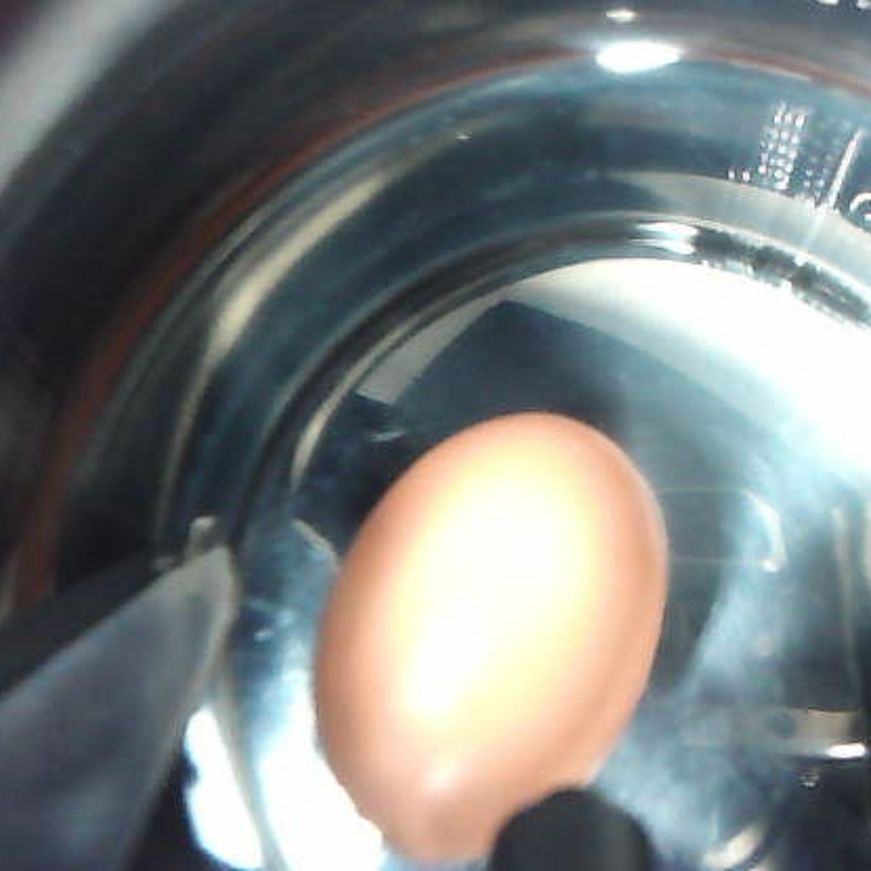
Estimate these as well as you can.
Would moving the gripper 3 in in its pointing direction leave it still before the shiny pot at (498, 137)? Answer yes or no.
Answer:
No.
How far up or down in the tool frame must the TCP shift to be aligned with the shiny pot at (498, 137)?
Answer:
2.1 in up.
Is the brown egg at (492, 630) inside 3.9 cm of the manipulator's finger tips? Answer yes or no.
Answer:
Yes.
